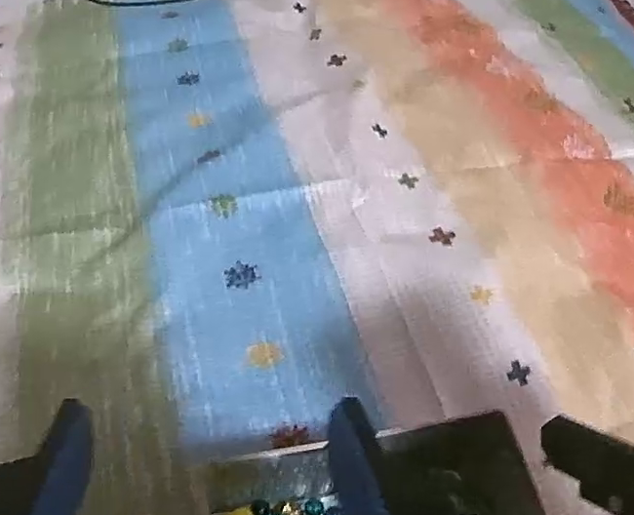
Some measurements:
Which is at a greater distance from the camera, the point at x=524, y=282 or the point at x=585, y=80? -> point at x=585, y=80
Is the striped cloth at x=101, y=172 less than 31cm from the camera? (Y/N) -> N
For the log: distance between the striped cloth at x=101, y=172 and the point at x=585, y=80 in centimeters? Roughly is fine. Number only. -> 52
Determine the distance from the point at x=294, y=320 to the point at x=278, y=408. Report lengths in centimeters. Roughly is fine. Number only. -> 6
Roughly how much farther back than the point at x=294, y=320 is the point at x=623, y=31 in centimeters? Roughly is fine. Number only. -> 36
